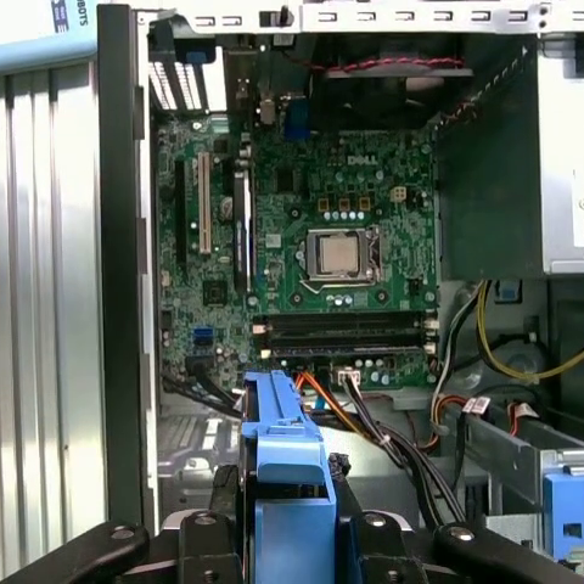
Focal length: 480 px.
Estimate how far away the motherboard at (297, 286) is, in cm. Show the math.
True span ≈ 20.3 cm
Edge pixels: (297, 136), (297, 369)
Span in pixels = 369 - 136 = 233 px
Depth = focal length · true span / span in pixels = 480 · 20.3 / 233 = 41.8 cm
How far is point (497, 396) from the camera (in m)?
0.401
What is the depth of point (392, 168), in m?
0.426
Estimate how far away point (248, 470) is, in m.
0.132
